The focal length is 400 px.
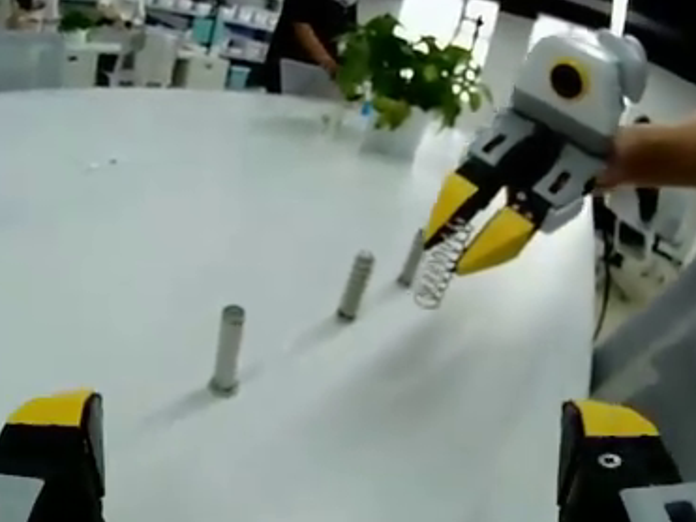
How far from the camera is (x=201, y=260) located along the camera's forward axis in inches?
13.00

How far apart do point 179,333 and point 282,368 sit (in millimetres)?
73

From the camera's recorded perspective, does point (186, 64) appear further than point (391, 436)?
Yes

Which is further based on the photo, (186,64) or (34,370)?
(186,64)

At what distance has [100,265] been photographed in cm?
27.6

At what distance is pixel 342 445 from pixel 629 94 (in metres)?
0.28

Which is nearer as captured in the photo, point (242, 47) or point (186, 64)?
point (186, 64)

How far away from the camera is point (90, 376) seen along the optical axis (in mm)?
189

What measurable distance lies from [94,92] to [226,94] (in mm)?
462

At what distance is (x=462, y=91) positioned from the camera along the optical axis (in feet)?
2.74

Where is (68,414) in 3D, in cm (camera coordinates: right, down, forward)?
(-6.8, 4.0, 7.5)

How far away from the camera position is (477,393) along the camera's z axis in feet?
0.89

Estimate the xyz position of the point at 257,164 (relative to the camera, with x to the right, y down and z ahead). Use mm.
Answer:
(-142, -151, 601)

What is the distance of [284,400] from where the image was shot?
0.23 m

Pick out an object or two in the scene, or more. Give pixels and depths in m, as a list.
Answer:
- hanging spring (438, 265): 0.205 m

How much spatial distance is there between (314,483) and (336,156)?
0.67 m

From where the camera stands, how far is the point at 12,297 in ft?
0.68

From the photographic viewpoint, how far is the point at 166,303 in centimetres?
26.8
